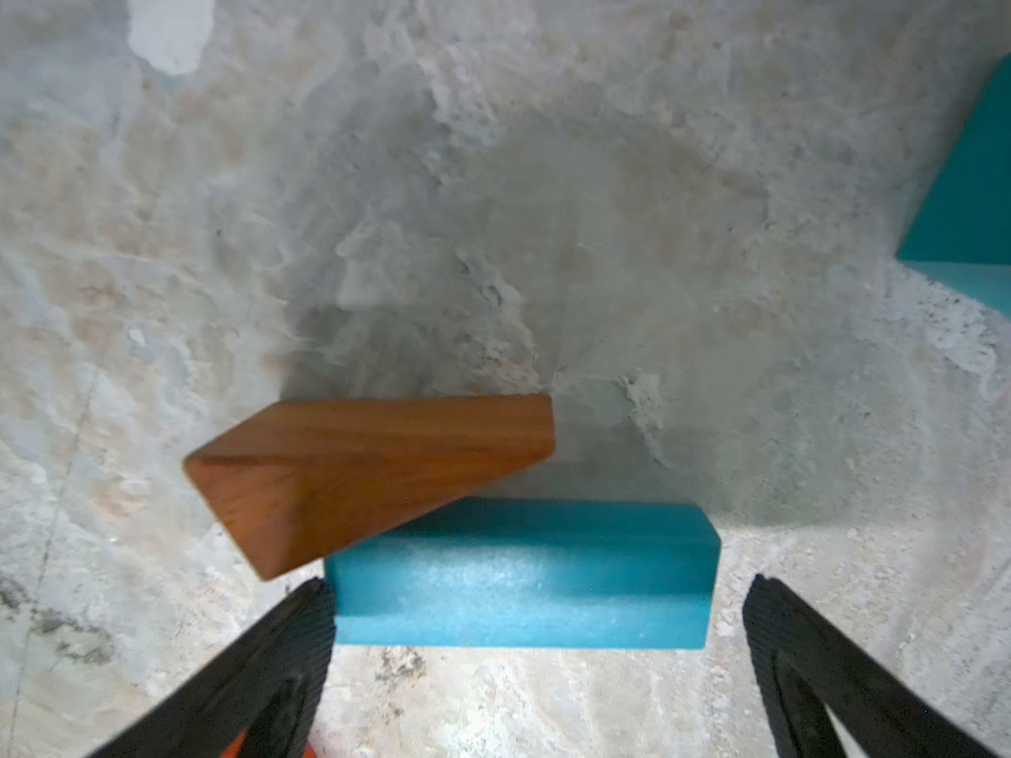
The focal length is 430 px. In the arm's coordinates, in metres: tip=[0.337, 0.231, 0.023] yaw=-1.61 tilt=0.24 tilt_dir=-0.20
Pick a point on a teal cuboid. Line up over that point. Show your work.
Teal cuboid: at (522, 571)
Spot straight below the gripper: (540, 617)
Error right in the image: about -0.003 m
Error up in the image: about 0.012 m
Image right, in the arm's axes = (cos(yaw), sin(yaw)) = (cos(-1.61), sin(-1.61)) = (-0.039, -0.999)
Image up, in the arm's axes = (-sin(yaw), cos(yaw)) = (0.999, -0.039)
Move = error right * image right + error up * image up = -0.003 * (-0.039, -0.999) + 0.012 * (0.999, -0.039) = (0.012, 0.003) m
Goal = tip + move = (0.337, 0.231) + (0.012, 0.003) = (0.349, 0.234) m
Distance to move = sqrt(0.012^2 + 0.003^2) = 0.012 m
Lined up to begin with (within 0.02 m)? 0.012 < 0.02, so yes
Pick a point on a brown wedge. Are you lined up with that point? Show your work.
Brown wedge: at (368, 471)
Spot straight below the gripper: (540, 617)
Error right in the image: about -0.031 m
Error up in the image: about 0.038 m
Image right, in the arm's axes = (cos(yaw), sin(yaw)) = (cos(-1.61), sin(-1.61)) = (-0.039, -0.999)
Image up, in the arm's axes = (-sin(yaw), cos(yaw)) = (0.999, -0.039)
Move = error right * image right + error up * image up = -0.031 * (-0.039, -0.999) + 0.038 * (0.999, -0.039) = (0.039, 0.029) m
Goal = tip + move = (0.337, 0.231) + (0.039, 0.029) = (0.376, 0.260) m
Distance to move = sqrt(0.039^2 + 0.029^2) = 0.049 m
Lined up (within 0.02 m)? 0.049 >= 0.02, so no
